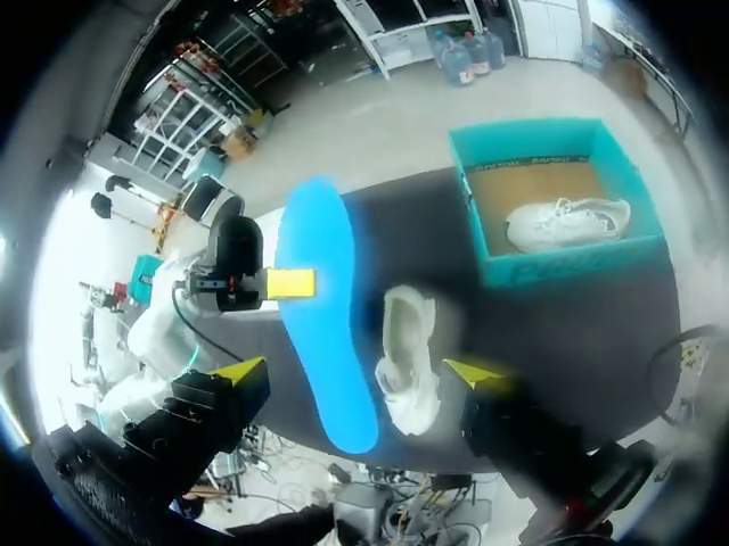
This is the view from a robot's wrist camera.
[INFO] point x=212, y=205 depth estimate: 141 centimeters
[INFO] point x=263, y=416 distance from viewpoint: 58 centimeters
[INFO] point x=178, y=195/point x=268, y=445 closer to camera: point x=268, y=445
